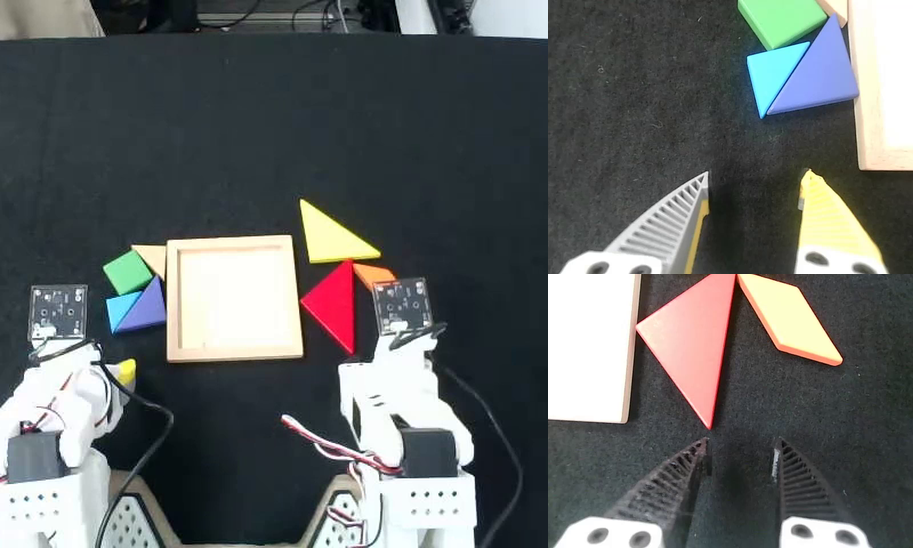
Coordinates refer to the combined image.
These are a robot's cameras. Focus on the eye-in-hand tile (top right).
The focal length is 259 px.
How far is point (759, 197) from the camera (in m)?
0.137
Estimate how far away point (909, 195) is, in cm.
13.4
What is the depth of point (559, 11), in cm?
15.4
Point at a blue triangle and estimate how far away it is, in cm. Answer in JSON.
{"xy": [774, 73], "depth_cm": 13.3}
